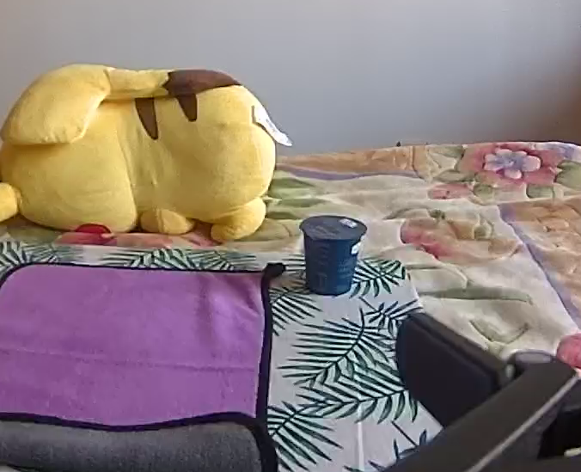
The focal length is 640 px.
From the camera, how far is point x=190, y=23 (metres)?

1.718 metres from the camera.

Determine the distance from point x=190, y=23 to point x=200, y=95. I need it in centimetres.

The distance is about 100.2 centimetres.

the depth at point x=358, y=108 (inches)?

That's 70.9 inches.

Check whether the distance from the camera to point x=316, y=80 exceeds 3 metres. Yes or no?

No.

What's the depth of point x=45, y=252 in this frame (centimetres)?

70.2 centimetres.

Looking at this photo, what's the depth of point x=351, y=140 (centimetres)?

Somewhere near 183.6 centimetres.

